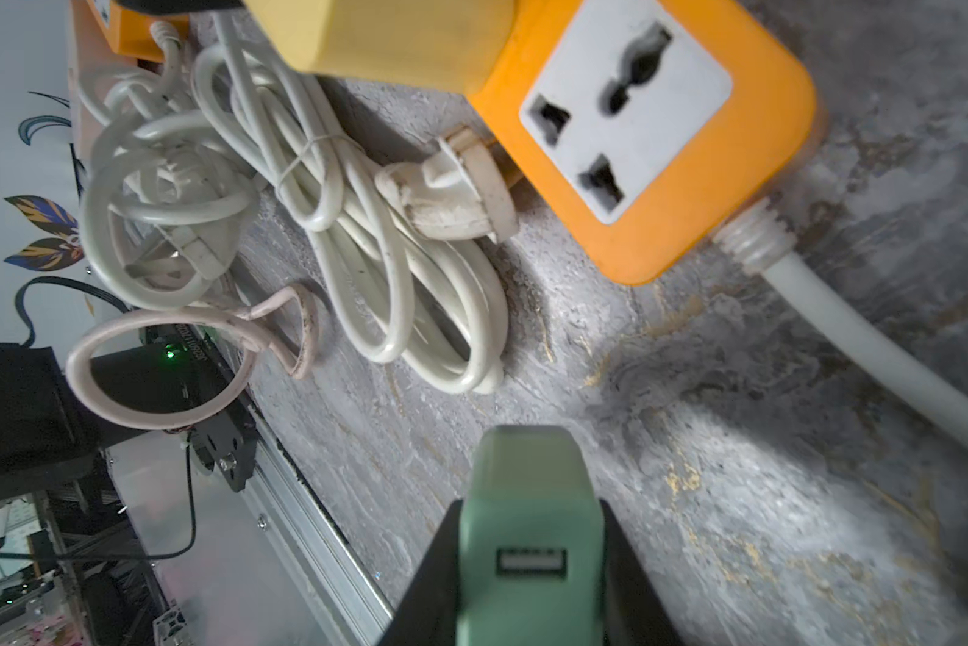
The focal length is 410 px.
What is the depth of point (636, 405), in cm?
12.7
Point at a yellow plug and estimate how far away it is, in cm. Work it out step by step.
Pixel: (394, 7)
Edge pixels: (252, 12), (512, 12)
Size in pixels = 512 - 252 = 260 px
True size ≈ 4.8 cm
Depth = focal length · true size / size in pixels = 410 · 4.8 / 260 = 7.6 cm
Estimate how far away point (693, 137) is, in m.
0.074
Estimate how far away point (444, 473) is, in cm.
18.4
